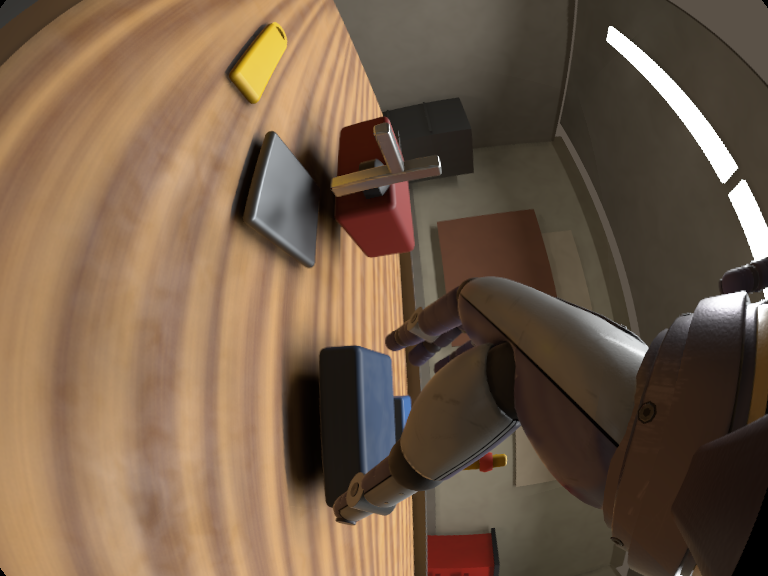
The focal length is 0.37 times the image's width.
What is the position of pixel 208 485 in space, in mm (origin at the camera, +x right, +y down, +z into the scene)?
(-125, 141, 143)

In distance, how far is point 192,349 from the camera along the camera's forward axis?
165 mm

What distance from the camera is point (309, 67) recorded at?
0.392 m

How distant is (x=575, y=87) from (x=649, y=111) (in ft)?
4.915

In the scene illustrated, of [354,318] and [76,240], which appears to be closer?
[76,240]

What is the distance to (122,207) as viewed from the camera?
117 millimetres

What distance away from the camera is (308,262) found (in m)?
0.312

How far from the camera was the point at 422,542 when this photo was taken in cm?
62.8

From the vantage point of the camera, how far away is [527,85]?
291.8 centimetres

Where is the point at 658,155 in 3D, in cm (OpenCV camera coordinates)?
(239.2, -115.4, 147.4)

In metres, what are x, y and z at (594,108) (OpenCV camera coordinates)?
(2.463, -2.100, 2.239)

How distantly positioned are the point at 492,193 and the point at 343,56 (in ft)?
12.461

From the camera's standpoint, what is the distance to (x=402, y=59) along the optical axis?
106.98 inches

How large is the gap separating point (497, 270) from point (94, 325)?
144.38 inches

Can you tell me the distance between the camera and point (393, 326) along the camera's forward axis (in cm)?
73.9

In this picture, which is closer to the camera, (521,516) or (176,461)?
(176,461)

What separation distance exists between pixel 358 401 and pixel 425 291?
3528 mm

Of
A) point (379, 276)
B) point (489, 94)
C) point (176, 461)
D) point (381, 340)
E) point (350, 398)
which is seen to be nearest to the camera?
point (176, 461)

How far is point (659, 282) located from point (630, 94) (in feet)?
5.974

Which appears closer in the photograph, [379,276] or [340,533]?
[340,533]

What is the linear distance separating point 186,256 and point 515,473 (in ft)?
12.489

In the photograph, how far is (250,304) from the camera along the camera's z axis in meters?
0.235

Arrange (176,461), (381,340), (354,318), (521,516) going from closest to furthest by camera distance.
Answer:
(176,461) < (354,318) < (381,340) < (521,516)
